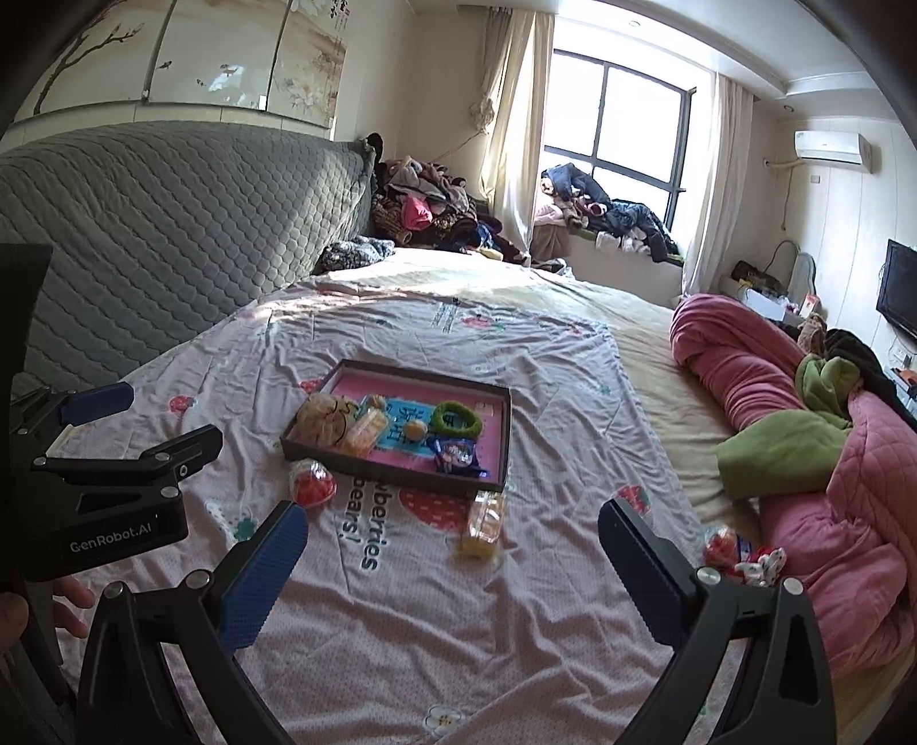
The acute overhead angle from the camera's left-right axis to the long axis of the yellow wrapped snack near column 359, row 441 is 69°.
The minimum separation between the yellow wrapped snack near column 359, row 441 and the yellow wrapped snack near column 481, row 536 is 15 cm.
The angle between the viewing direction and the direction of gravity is 61°.
